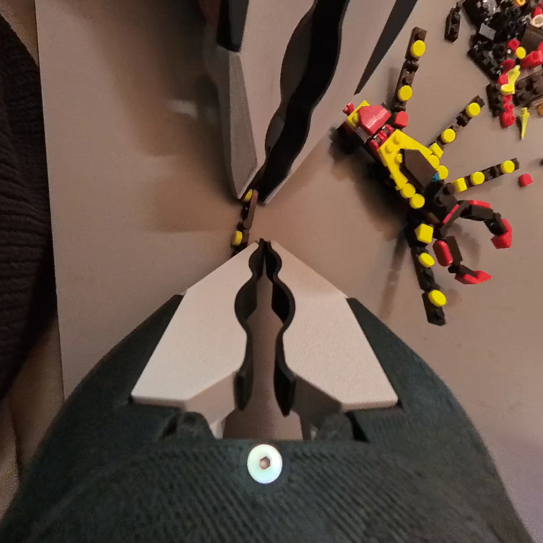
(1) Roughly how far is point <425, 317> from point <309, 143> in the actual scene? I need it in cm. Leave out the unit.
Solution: 13.0
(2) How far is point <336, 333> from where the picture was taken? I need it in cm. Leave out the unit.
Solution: 8.2
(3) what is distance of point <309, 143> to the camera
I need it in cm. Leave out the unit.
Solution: 13.2
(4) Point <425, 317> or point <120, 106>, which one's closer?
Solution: point <120, 106>
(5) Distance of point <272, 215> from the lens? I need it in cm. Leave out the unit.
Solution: 15.9
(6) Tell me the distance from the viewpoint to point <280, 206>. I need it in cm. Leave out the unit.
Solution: 16.0
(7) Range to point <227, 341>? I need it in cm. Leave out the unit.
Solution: 7.8
